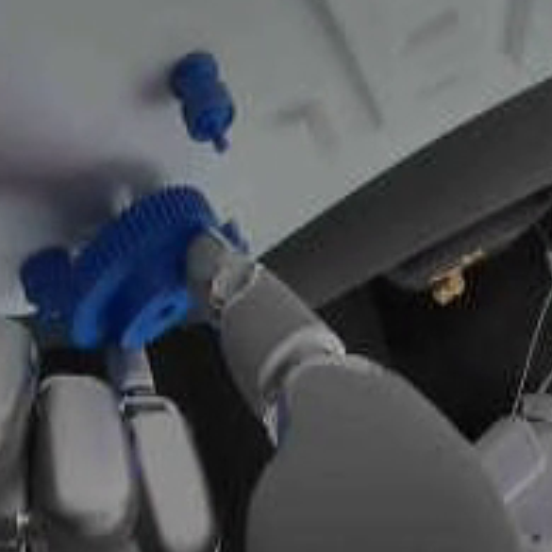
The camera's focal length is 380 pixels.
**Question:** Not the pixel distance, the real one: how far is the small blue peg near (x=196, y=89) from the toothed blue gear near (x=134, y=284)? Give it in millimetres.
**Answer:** Straight line: 52 millimetres.

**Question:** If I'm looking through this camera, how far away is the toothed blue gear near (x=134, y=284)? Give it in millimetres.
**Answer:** Approximately 118 millimetres.

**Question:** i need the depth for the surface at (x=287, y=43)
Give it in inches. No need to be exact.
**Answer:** Its depth is about 4 inches.

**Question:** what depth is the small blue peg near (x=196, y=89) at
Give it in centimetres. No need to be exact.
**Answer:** 10 centimetres or so.

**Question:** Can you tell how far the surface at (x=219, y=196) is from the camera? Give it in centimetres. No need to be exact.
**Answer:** The depth is 17 centimetres.

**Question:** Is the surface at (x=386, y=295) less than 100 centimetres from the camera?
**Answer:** No

